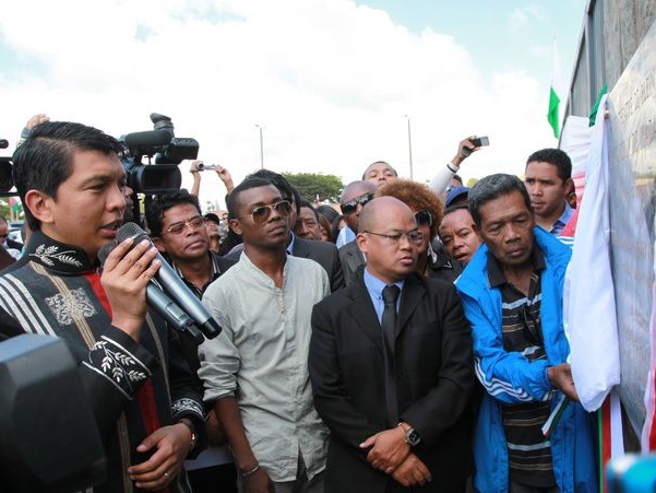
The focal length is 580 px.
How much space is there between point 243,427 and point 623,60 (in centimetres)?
259

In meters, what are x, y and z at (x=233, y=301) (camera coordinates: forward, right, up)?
(3.00, -0.49, -0.28)

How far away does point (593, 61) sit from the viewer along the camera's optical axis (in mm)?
6257

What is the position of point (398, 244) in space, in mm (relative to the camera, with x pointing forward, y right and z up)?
(2837, 352, 11)

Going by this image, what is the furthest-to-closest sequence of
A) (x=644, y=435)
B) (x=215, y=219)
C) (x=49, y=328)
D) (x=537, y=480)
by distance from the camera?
(x=215, y=219)
(x=537, y=480)
(x=49, y=328)
(x=644, y=435)

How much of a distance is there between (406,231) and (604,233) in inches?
41.0

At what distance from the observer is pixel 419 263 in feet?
12.0

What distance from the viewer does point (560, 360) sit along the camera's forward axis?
233cm

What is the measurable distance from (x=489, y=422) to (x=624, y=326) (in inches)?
41.5

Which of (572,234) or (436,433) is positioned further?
(572,234)

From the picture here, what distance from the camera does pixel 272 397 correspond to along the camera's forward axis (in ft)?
9.56

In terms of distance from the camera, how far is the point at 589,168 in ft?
6.88

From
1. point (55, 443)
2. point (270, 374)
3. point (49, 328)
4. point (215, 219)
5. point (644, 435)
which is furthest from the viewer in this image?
point (215, 219)

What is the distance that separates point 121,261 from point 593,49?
20.1 feet

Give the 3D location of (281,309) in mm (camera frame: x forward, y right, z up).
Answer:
(3025, -244, -331)

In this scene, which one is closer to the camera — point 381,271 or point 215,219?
point 381,271

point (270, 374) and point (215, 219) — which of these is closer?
point (270, 374)

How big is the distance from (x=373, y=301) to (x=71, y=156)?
5.04 feet

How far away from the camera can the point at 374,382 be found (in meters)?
2.66

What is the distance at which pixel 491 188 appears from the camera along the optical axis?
270cm

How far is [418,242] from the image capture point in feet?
9.69

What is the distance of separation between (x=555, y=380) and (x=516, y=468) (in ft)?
1.91

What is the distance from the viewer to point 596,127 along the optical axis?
2.12 metres
